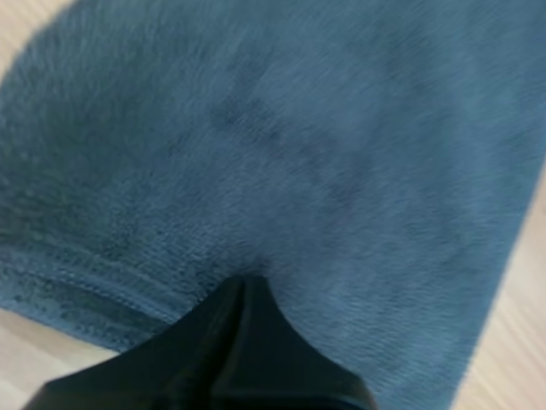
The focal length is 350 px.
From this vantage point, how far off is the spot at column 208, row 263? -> about 12.3 centimeters
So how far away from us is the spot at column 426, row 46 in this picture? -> about 13.5 centimeters
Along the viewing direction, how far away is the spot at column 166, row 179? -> about 12.2 centimeters
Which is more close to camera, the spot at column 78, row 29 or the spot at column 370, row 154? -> the spot at column 78, row 29
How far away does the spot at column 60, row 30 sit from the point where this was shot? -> about 10.7 centimeters
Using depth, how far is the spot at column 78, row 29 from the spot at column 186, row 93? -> about 3.7 centimeters
